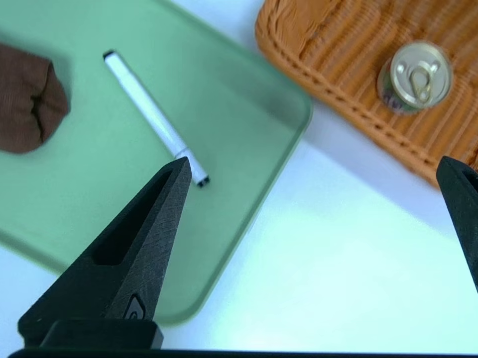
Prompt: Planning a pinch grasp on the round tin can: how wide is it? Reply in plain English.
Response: The round tin can measures 2.9 in across.

